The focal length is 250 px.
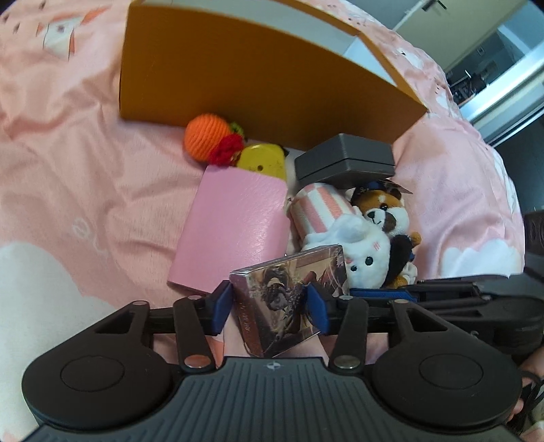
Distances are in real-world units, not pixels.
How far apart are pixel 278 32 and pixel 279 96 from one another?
6.3 centimetres

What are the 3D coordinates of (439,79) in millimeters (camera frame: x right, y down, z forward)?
(711, -631, 773)

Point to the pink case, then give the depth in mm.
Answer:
[235,231], 187 mm

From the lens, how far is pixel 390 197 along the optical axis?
248mm

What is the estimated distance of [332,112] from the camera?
222 mm

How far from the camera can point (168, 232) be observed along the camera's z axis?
0.18 meters

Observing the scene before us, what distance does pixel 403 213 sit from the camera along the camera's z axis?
239mm

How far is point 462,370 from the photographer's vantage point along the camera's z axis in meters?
0.04

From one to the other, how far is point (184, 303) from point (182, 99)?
0.562 ft

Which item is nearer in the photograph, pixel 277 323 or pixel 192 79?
pixel 277 323

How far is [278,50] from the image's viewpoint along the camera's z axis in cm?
15.8

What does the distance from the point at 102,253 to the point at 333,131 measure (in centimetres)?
23.5

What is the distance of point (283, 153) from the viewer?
24.0 centimetres

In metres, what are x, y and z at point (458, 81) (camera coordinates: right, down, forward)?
(3.279, -2.574, 3.023)

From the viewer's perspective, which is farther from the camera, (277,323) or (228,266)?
(228,266)

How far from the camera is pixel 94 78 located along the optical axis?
17.1 cm

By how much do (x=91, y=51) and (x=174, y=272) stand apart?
26.5 centimetres
